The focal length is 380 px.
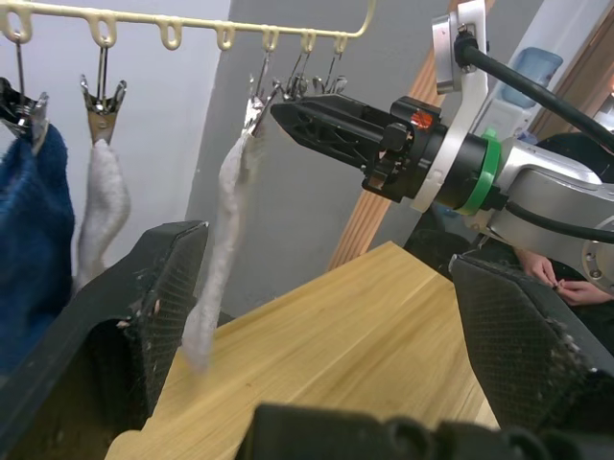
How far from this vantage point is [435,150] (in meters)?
0.219

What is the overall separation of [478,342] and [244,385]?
243 millimetres

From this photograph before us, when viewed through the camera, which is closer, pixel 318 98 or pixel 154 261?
pixel 154 261

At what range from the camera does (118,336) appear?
6.1 cm

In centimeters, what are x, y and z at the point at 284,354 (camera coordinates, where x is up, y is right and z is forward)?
(-11.1, -1.8, 33.3)

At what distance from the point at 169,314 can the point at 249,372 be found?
0.832 ft

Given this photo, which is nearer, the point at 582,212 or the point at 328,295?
the point at 582,212

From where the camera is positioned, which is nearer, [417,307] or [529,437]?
[529,437]

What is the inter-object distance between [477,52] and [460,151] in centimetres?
5.4

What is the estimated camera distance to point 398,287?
0.501 m

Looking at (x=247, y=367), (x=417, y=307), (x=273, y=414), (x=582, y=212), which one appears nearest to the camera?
(x=273, y=414)

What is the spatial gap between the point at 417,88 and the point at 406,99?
19.8 centimetres

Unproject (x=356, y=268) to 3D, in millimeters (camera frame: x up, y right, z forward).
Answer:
(-53, 65, 486)

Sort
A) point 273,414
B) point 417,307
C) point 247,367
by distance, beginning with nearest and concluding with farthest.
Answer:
point 273,414 < point 247,367 < point 417,307

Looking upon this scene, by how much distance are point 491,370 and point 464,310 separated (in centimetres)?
1.8

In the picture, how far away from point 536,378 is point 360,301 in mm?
372

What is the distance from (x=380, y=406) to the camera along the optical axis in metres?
0.339

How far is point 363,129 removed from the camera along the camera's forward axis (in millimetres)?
223

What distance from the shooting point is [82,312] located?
62mm

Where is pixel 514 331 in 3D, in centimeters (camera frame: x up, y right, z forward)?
(-2.1, 4.3, 7.7)

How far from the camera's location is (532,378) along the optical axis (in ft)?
0.232

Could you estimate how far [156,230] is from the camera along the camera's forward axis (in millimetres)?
85

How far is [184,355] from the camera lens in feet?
0.944
